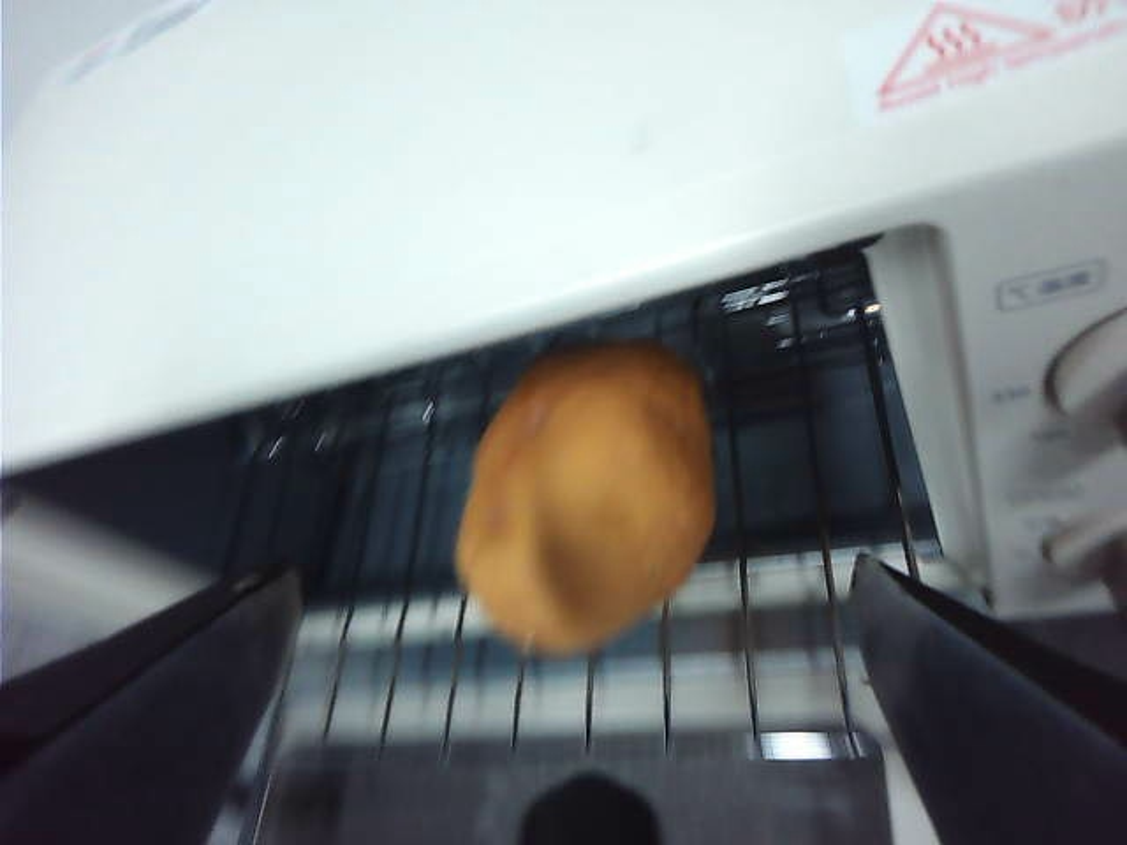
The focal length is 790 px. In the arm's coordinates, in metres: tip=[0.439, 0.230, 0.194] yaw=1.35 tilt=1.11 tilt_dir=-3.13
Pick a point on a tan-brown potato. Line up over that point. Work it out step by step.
Tan-brown potato: pixel (589, 514)
Where the gripper would land: (800, 813)
Offset right in the picture ≈ -0.013 m
Offset up in the picture ≈ 0.036 m
Picture right, in the arm's axes = (cos(yaw), sin(yaw)) = (cos(1.35), sin(1.35)) = (0.219, 0.976)
Picture up, in the arm's axes = (-sin(yaw), cos(yaw)) = (-0.976, 0.219)
Move = offset right · picture right + offset up · picture up = -0.013 · (0.219, 0.976) + 0.036 · (-0.976, 0.219) = (-0.038, -0.005) m
New position = tip + move = (0.439, 0.230) + (-0.038, -0.005) = (0.401, 0.225) m
Length of the move = √((-0.038)² + (-0.005)²) = 0.038 m
Already lined up (within 0.02 m)? 0.038 ≥ 0.02, so no
